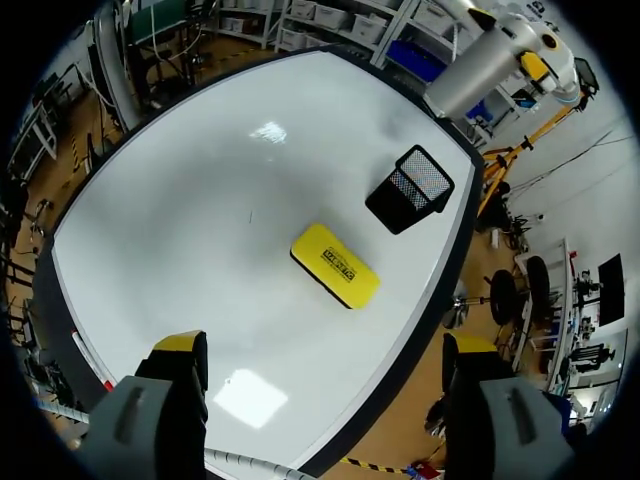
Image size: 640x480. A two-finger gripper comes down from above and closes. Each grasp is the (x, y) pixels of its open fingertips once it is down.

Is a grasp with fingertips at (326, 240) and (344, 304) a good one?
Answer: No

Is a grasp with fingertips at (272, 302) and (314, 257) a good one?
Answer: No

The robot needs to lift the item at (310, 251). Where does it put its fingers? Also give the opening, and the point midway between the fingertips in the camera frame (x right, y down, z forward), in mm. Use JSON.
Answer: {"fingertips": [[310, 293], [357, 252]], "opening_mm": 83, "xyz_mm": [13, 34, 261]}

